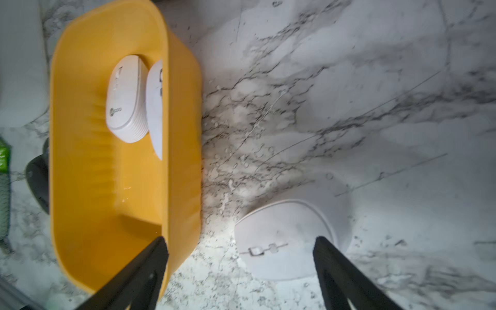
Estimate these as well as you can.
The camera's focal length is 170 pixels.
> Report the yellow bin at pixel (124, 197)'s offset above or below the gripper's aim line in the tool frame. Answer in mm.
72 mm down
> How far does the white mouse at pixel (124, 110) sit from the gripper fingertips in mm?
189 mm
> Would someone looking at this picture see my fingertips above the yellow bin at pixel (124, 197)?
no
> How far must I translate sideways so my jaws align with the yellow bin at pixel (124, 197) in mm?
163 mm to the left
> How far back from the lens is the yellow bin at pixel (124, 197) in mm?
239 mm
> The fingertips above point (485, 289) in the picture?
yes
